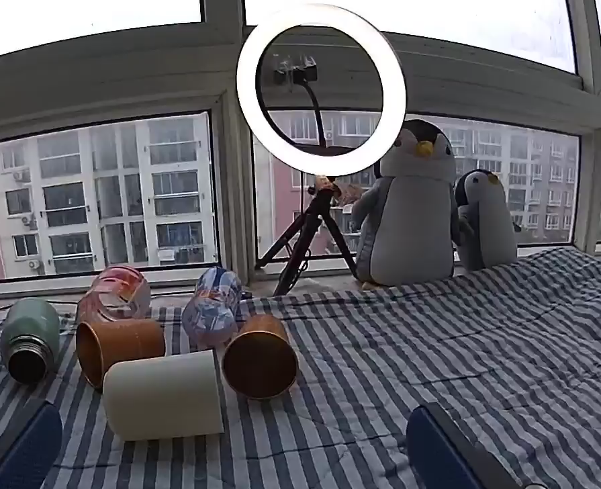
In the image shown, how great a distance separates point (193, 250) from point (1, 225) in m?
0.40

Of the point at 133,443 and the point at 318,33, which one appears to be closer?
the point at 133,443

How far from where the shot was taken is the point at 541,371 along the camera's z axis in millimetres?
420

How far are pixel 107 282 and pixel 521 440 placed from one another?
0.51 metres

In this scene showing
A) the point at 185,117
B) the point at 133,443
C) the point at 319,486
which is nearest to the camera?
the point at 319,486

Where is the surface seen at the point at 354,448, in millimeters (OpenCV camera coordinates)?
(52, 172, 323)

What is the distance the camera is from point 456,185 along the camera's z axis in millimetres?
788

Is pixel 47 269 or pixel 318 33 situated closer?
pixel 318 33

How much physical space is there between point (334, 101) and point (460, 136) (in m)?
0.32

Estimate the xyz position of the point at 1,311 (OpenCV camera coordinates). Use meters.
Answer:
(-0.545, 0.114, 0.610)

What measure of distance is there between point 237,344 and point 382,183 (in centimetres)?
43.9

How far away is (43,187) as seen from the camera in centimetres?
66.8

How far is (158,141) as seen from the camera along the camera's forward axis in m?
0.70

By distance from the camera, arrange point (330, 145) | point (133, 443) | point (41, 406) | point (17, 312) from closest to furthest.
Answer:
point (41, 406) < point (133, 443) < point (17, 312) < point (330, 145)

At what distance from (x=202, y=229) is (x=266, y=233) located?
0.12m

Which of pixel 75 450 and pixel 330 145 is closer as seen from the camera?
pixel 75 450

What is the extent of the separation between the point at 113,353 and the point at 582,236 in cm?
111.3

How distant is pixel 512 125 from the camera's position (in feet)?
2.72

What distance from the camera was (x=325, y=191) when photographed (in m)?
0.65

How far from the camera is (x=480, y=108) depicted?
759mm

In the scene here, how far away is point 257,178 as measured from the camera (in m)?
0.74

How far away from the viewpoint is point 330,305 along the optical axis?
23.89 inches

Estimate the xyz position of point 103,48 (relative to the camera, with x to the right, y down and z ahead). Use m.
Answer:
(-0.312, -0.339, 0.581)
